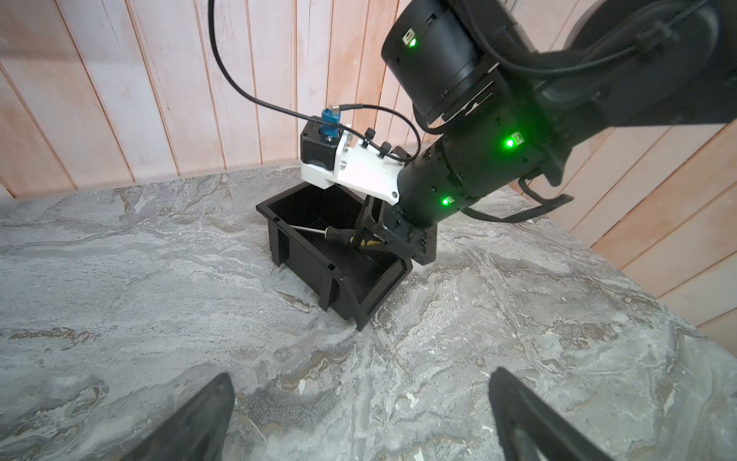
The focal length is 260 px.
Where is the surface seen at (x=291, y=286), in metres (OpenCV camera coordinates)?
(-0.092, 0.063, 0.334)

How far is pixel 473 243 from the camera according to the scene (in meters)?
0.464

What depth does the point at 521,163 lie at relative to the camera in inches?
6.21

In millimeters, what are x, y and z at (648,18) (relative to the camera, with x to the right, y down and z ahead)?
(116, -82, 105)

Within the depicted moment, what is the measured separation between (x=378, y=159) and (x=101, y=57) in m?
0.388

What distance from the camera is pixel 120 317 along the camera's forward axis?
0.272 meters

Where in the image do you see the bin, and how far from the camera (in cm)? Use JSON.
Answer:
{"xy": [308, 264], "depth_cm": 30.9}

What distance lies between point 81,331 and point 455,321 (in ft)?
1.367

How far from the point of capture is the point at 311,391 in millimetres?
260

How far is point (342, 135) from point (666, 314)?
62.1cm

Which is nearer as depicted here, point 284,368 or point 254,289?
point 284,368

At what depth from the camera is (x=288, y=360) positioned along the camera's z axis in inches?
10.86

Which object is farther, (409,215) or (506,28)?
(409,215)

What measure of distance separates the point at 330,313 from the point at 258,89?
376 millimetres

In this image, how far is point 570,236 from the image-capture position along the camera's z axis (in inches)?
21.35

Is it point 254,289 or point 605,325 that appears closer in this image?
point 254,289

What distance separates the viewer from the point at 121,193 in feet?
1.254

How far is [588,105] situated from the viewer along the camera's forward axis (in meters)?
0.127
